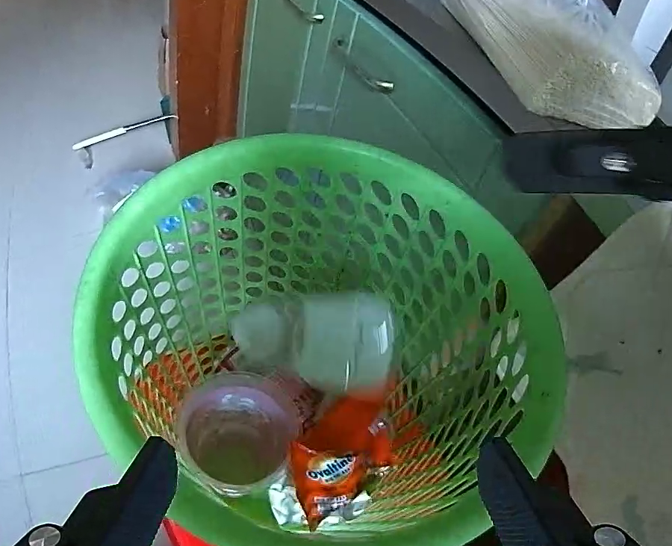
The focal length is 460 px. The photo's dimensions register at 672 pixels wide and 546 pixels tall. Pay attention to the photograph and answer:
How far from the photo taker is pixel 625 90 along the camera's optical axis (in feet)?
0.913

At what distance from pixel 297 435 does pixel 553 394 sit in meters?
0.186

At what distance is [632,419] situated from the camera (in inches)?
9.94

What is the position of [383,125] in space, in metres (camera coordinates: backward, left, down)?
(-0.500, -0.053, -0.166)

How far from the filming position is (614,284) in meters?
0.258

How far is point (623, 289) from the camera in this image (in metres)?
0.253

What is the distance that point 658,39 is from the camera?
0.982ft

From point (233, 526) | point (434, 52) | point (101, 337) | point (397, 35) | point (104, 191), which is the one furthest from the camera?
point (104, 191)

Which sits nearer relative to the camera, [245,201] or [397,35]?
[245,201]

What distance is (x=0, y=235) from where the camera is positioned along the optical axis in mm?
1024

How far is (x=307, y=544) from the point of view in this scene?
0.161m

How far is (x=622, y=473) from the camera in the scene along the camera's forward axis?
0.260 m

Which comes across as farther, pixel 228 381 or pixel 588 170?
pixel 228 381

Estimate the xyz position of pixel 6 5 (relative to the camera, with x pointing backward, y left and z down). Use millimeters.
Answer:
(-2052, 2117, -1838)

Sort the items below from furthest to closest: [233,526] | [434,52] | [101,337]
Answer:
[434,52], [101,337], [233,526]

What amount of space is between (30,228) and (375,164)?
3.721ft

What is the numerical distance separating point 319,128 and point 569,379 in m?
0.498

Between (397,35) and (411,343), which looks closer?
(411,343)

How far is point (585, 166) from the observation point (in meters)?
0.115

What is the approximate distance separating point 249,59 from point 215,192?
0.716 m

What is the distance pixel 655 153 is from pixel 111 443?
21.4cm

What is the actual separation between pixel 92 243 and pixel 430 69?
0.981 m

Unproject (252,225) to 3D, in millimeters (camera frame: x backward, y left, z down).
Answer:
(-343, 63, -36)
